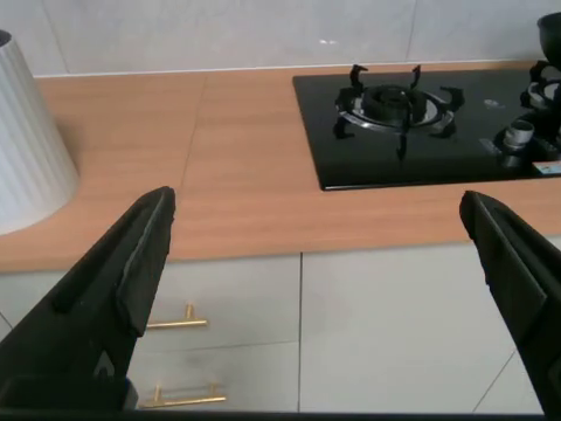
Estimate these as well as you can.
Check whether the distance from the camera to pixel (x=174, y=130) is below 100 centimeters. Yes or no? yes
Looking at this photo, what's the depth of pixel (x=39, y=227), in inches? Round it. about 18 inches
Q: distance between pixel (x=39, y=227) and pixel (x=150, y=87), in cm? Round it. about 44 centimeters
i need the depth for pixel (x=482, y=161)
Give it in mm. about 565 millimeters
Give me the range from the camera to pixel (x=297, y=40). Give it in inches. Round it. about 34 inches
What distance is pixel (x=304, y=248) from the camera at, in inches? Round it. about 17 inches
